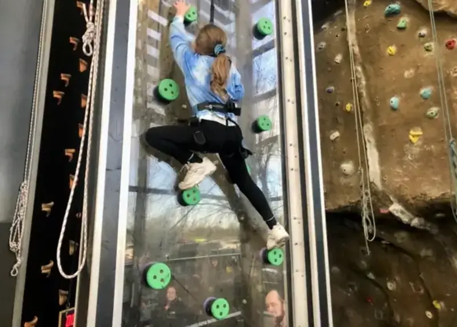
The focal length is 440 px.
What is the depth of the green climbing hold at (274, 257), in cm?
139.3
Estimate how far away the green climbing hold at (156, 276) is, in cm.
108.5
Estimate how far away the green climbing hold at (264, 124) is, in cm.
150.3
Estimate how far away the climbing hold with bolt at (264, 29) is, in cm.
154.9
